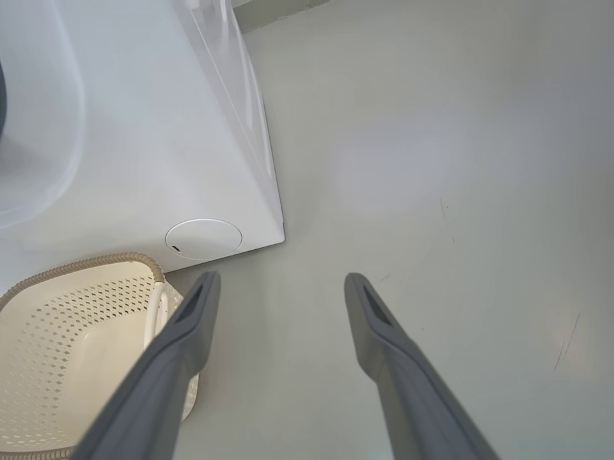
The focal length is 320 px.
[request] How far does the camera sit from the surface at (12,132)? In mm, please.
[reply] Roughly 257 mm.
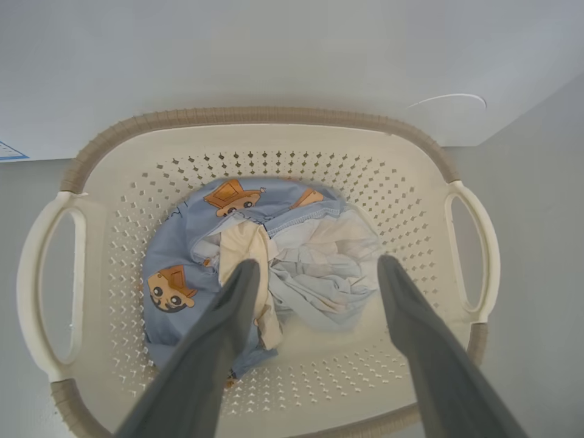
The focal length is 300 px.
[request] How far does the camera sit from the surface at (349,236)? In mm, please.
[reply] Roughly 338 mm.
